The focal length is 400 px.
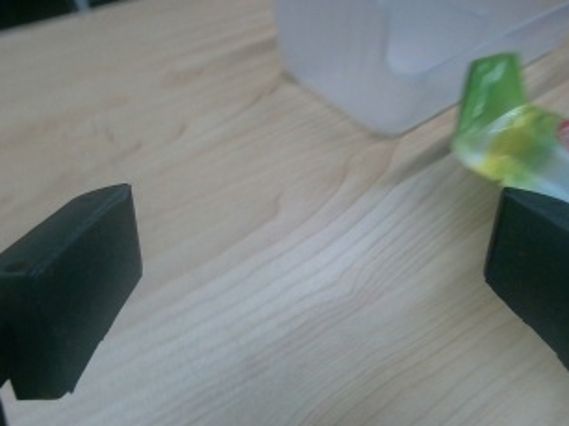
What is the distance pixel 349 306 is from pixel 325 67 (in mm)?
169

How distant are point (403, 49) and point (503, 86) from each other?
0.568ft

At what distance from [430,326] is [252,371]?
0.082 meters

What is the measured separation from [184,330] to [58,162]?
0.561 ft

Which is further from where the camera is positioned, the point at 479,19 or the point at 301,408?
the point at 479,19

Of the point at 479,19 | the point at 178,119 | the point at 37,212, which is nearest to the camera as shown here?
the point at 37,212

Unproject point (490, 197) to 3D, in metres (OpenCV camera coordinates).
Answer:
(0.120, -0.009, 0.234)

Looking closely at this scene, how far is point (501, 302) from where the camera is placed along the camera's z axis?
0.615ft

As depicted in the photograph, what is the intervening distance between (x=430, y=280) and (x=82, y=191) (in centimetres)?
21.6

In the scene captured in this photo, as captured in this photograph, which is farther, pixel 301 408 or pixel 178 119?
pixel 178 119

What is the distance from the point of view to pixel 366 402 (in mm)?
162

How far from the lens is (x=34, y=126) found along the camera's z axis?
31.2 cm

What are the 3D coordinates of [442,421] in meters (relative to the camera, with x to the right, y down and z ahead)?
(0.062, 0.082, 0.155)

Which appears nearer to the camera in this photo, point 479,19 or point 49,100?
point 49,100

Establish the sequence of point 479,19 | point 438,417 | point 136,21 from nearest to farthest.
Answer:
point 438,417 → point 479,19 → point 136,21

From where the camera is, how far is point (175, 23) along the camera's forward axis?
431mm

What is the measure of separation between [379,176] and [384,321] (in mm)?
98

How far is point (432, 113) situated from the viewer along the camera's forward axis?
11.21 inches

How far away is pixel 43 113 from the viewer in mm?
324

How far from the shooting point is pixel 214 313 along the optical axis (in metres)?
0.193

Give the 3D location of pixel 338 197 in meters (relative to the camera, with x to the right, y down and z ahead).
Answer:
(0.032, -0.009, 0.240)

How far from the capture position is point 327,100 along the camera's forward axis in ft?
0.990

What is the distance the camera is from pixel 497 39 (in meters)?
0.269
